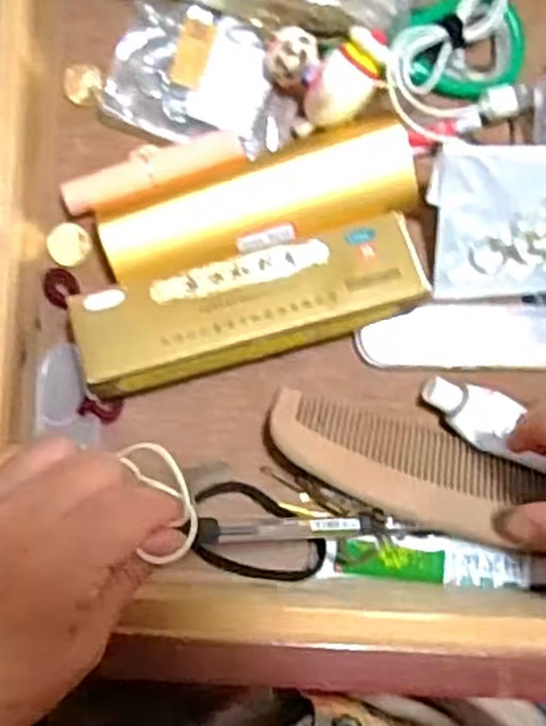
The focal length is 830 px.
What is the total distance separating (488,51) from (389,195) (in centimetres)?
9.0

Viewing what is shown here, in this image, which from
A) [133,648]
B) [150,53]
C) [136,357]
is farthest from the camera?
[150,53]

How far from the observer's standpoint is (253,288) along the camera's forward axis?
364mm

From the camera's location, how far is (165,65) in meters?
0.39

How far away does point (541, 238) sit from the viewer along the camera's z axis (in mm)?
392

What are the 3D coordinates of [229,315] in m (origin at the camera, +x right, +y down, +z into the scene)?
(-0.019, -0.020, 0.359)

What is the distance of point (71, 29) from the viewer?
396 millimetres

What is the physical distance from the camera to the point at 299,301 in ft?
1.19

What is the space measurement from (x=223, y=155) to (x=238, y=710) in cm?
24.1

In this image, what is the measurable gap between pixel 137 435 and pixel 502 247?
190mm

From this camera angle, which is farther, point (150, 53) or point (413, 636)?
point (150, 53)

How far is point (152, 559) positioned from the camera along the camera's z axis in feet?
0.92

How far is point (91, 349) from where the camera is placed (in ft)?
1.17

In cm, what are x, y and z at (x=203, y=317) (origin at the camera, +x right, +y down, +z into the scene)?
(-3.0, -1.9, 35.9)

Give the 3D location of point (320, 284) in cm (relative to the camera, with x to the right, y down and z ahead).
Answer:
(2.0, -3.4, 36.7)

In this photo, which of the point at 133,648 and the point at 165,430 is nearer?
the point at 133,648

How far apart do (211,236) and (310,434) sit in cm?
10.0

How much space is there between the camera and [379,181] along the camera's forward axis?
38.2 cm

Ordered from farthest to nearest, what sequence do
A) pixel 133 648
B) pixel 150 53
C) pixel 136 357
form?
pixel 150 53 > pixel 136 357 > pixel 133 648

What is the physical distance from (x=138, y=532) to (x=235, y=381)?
0.14 metres

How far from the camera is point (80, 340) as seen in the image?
35.8 centimetres

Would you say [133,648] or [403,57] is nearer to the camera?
[133,648]

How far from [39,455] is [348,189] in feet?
0.62
